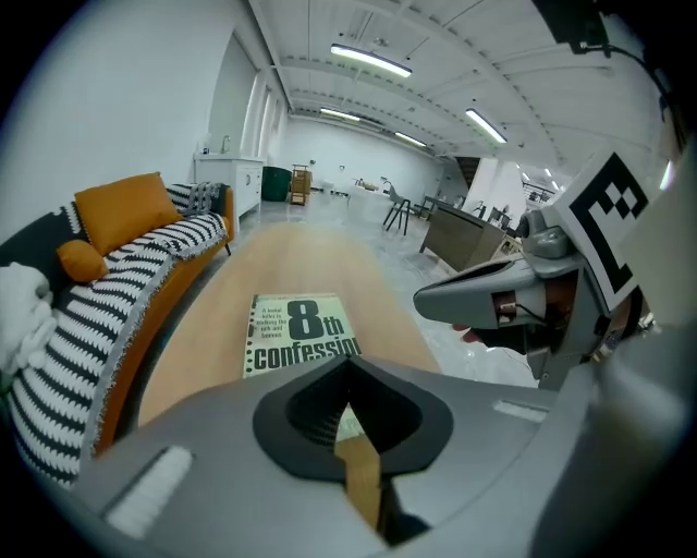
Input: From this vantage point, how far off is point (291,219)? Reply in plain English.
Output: I'd estimate 86.4 inches.
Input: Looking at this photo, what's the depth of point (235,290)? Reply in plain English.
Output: The camera is 12.6 inches from point (235,290).
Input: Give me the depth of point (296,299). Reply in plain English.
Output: Roughly 11.9 inches.
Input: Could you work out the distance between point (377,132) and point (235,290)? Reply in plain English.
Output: approx 256.0 inches
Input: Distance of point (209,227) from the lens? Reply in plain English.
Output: Depth: 28.7 inches.
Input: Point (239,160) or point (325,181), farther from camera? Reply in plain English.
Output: Point (325,181) is more distant.
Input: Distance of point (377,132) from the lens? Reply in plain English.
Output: It's roughly 177.7 inches from the lens.
